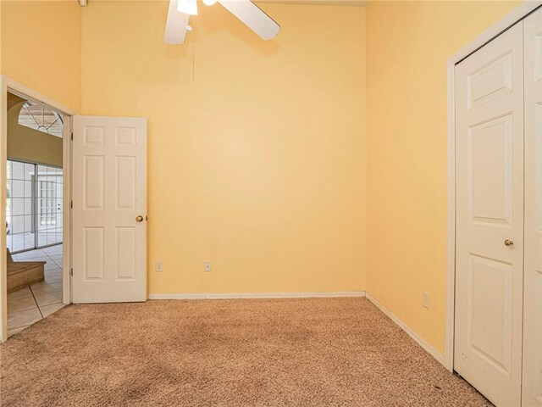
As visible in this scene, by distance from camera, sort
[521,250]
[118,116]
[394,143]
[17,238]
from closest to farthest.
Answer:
[521,250] → [394,143] → [118,116] → [17,238]

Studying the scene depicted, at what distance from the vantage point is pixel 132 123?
9.87 ft

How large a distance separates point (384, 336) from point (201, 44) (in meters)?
3.59

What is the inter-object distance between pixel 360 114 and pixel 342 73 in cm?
53

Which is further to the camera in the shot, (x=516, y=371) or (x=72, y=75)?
(x=72, y=75)

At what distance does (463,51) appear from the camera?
174cm

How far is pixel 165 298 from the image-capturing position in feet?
10.3

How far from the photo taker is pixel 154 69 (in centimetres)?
315

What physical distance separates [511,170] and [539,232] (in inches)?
13.6

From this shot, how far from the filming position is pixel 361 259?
129 inches

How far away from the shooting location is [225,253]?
321 centimetres

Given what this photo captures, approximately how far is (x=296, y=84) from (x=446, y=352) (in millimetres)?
2940

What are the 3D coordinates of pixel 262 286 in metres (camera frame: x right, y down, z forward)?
(-0.10, 0.98, 3.22)

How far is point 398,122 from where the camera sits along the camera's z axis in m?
2.54

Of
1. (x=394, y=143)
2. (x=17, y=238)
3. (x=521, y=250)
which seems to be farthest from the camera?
(x=17, y=238)

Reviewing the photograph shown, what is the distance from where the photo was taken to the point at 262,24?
209 centimetres

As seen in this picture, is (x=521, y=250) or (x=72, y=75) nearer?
(x=521, y=250)

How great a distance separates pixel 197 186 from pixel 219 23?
1.92m

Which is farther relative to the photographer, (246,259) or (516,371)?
(246,259)

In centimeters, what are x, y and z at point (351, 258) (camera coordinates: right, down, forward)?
(97, 66, 327)

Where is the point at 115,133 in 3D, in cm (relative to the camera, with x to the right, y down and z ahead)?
(-173, -78, 300)

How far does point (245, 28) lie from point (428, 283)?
10.7ft

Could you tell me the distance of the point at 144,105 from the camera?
10.3ft
